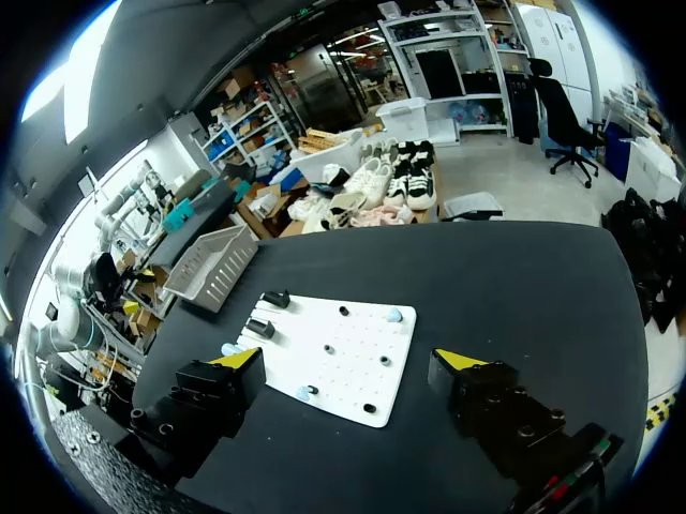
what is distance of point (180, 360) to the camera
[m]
about 0.42 m

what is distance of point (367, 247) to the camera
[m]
about 0.41 m

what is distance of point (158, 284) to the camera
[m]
about 2.39 m

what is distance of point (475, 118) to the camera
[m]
about 2.04 m

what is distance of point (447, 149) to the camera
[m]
about 2.21 m

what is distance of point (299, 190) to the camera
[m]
about 2.02 m

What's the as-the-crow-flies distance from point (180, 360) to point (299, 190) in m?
about 1.88 m

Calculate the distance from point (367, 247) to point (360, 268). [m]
about 0.05 m

